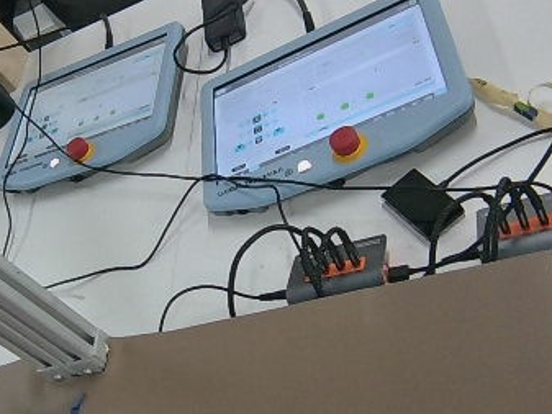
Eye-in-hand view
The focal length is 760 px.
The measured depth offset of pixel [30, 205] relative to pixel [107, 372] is 38.8 centimeters.
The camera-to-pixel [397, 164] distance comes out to 76.4 centimeters.
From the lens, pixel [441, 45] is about 79.1 centimeters away.
